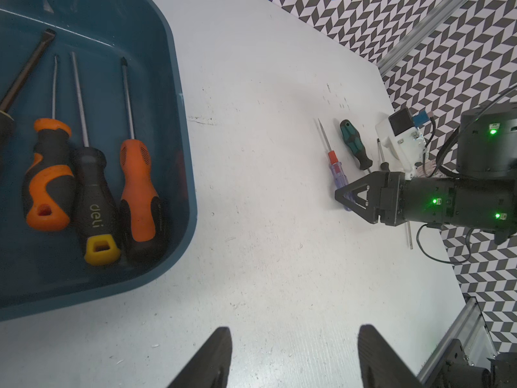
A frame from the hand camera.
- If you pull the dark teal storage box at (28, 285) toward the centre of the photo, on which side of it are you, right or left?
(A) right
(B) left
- (A)
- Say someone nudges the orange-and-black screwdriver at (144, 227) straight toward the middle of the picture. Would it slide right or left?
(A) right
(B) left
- (A)
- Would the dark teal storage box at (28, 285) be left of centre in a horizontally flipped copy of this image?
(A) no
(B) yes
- (A)
